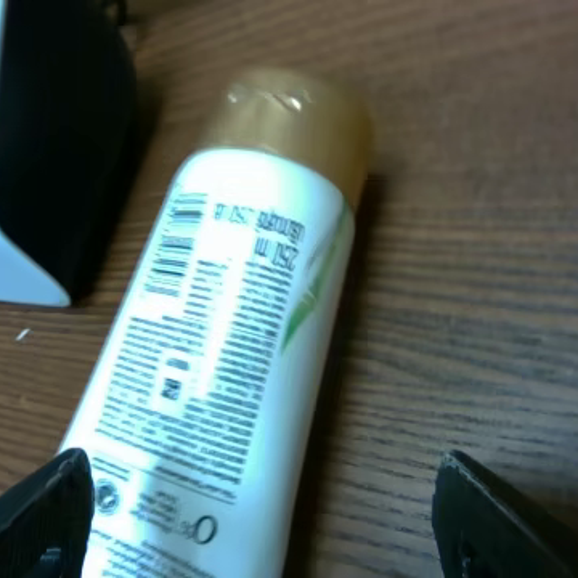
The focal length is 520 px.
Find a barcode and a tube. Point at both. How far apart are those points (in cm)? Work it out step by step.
Barcode: pixel (170, 265), depth ≈ 12.3 cm
Tube: pixel (191, 423), depth ≈ 11.0 cm
Gap in the image plane ≈ 3.4 cm
Depth gap = 12.3 − 11.0 = 1.3 cm
Total distance = √(gap in the image plane² + depth gap²) = √(3.4² + 1.3²) = 3.6 cm
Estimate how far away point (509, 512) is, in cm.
6.8
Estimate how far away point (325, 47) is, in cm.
19.8
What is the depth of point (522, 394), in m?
0.119
